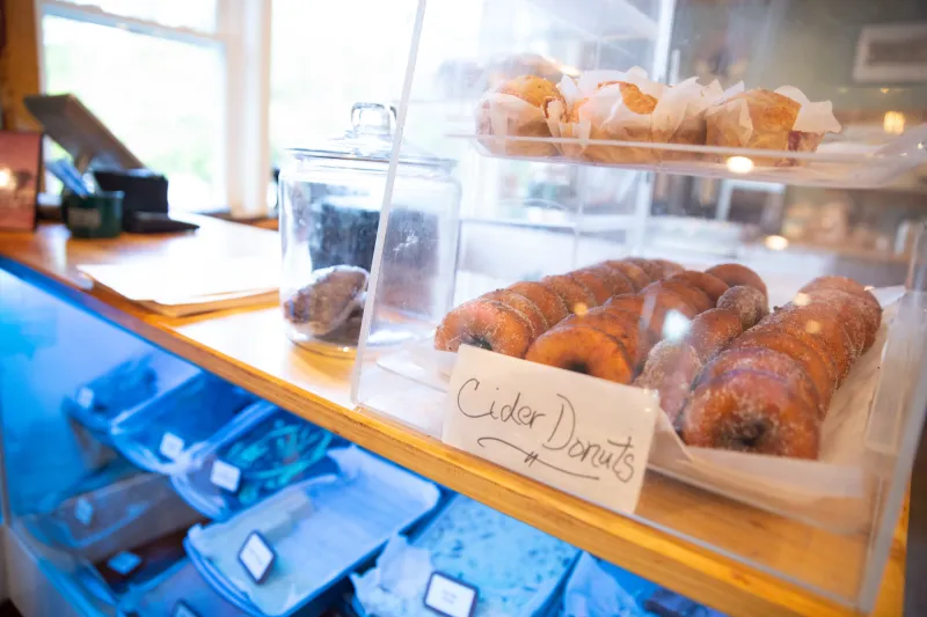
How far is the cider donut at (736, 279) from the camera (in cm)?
80.2
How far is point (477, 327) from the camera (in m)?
0.596
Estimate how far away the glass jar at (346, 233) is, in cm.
83.9
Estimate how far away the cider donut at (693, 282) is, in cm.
73.9
